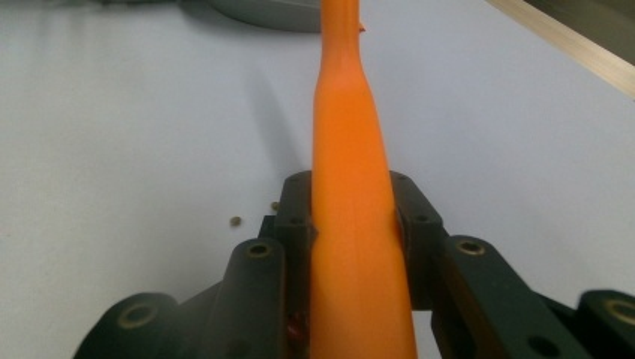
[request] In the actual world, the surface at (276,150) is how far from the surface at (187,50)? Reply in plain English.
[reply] Just about 13.1cm.
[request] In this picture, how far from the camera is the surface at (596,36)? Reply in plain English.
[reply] Estimated at 112.8cm.
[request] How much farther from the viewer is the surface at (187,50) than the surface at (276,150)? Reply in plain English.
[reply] The surface at (187,50) sits 6.5cm further back.
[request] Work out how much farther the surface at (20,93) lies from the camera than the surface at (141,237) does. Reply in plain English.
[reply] Roughly 6.1cm.
